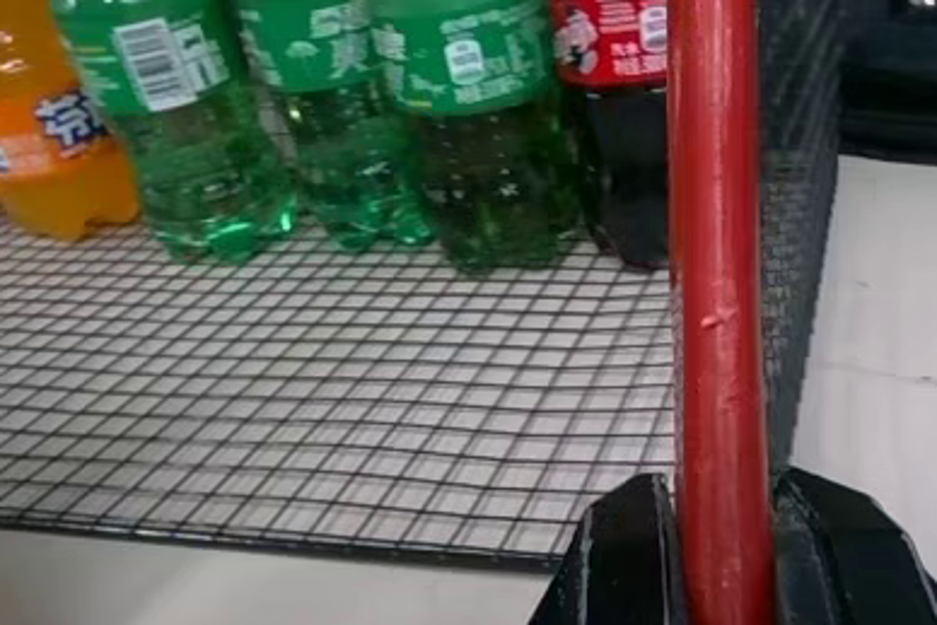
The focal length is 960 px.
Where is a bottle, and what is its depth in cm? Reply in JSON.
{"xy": [138, 3], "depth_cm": 34.3}
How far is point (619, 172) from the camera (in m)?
0.344
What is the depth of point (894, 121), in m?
0.424
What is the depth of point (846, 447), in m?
0.255
